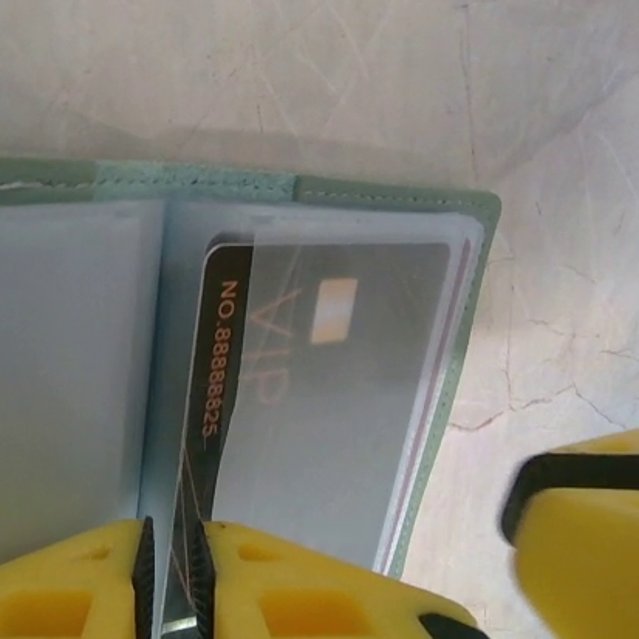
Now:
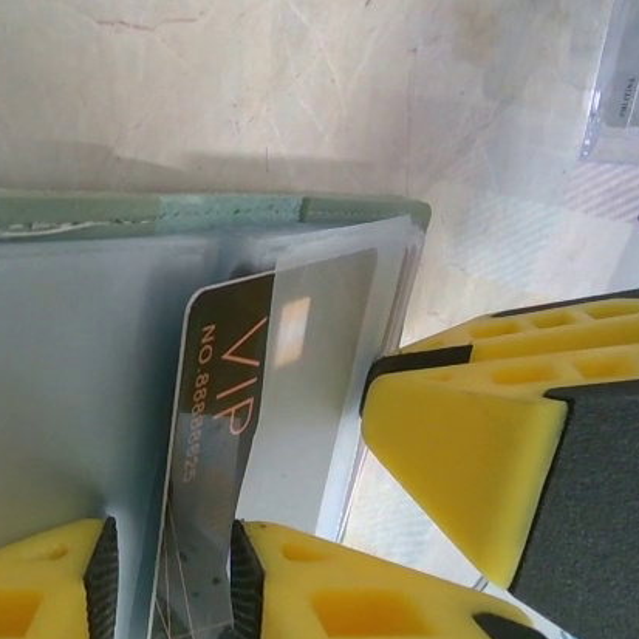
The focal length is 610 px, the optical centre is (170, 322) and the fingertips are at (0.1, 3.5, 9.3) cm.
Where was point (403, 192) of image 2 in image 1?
[469, 171]
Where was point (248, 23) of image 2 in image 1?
out of view
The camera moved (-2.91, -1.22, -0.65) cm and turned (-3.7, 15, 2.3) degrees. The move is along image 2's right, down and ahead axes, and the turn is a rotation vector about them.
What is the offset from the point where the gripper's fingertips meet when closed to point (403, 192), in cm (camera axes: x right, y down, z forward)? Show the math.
Same point in image 1: (469, 171)
Lens distortion: small
Without the rotation = (469, 171) rotated by (3.7, -15, -2.3) degrees = (287, 135)
Parallax in x = 287 - 403 = -116 px
Pixels from centre = 287 - 170 = 117 px
Depth = (focal length * move right - pixels from centre * move ahead) / parallax = (610 * (-2.91) - 117 * (-0.65)) / (-116) = (-1775.1 - (-76.05)) / (-116) = -1699.05 / (-116) = 14.6 cm
Right of the camera = (x - centre x) * depth / focal length = (403 - 170) * 14.6 / 610 = 5.6 cm
Down from the camera = (y - centre y) * depth / focal length = (192 - 322) * 14.6 / 610 = -3.1 cm
From the fingertips = (right, down, depth) - fingertips = (5.6, -3.1, 14.6) - (0.1, 3.5, 9.3) = (5.5, -6.6, 5.3) cm
Between the fingers? no
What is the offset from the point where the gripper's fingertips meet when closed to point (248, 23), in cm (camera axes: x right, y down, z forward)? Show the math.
Same point in image 1: out of view, so can't triangulate
Depth: about 8.9 cm
Right of the camera = (x - centre x) * depth / focal length = (248 - 170) * 8.9 / 610 = 1.1 cm
Down from the camera = (y - centre y) * depth / focal length = (23 - 322) * 8.9 / 610 = -4.4 cm
From the fingertips = (right, down, depth) - fingertips = (1.1, -4.4, 8.9) - (0.1, 3.5, 9.3) = (1.0, -7.9, -0.4) cm
Between the fingers? no
